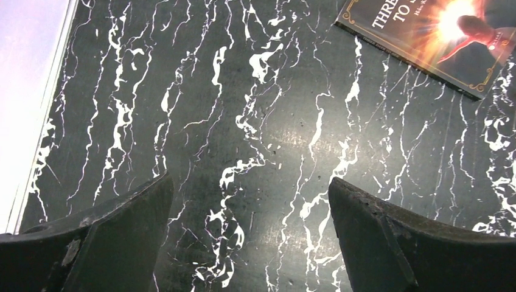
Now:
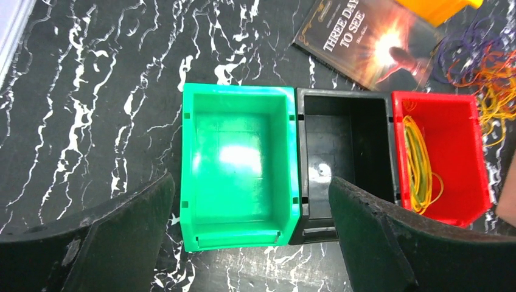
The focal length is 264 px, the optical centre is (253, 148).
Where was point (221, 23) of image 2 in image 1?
[255, 7]
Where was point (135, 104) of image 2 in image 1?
[171, 101]
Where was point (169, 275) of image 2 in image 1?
[209, 269]
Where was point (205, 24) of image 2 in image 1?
[239, 10]
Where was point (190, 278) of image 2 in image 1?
[229, 273]
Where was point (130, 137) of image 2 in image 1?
[168, 134]
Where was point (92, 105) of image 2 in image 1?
[132, 104]
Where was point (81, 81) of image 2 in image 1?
[121, 81]
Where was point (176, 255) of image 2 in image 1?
[215, 251]
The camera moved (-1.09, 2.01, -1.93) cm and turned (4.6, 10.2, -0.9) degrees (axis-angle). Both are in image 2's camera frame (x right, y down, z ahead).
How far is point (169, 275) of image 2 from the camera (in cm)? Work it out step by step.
In image 1: (209, 269)
Lens distortion: small
Without the rotation = (209, 269) rotated by (-4.6, -10.2, 0.9) degrees = (153, 301)
Disparity in y = 301 - 275 = 26 px
Pixels from centre = 301 - 148 = 153 px
Depth = (focal length * move down - pixels from centre * move ahead) / disparity = (264 * 2.01 - 153 * (-1.93)) / 26 = (530.64 - (-295.29)) / 26 = 825.93 / 26 = 31.8 cm
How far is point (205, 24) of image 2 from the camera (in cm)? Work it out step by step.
In image 1: (239, 10)
Lens distortion: small
Without the rotation = (239, 10) rotated by (-4.6, -10.2, 0.9) degrees = (194, 32)
Disparity in x = 194 - 205 = -11 px
Pixels from centre = 194 - 253 = -59 px
Depth = (focal length * move right - pixels from centre * move ahead) / disparity = (264 * (-1.09) - (-59) * (-1.93)) / (-11) = (-287.76 - 113.87) / (-11) = -401.63 / (-11) = 36.5 cm
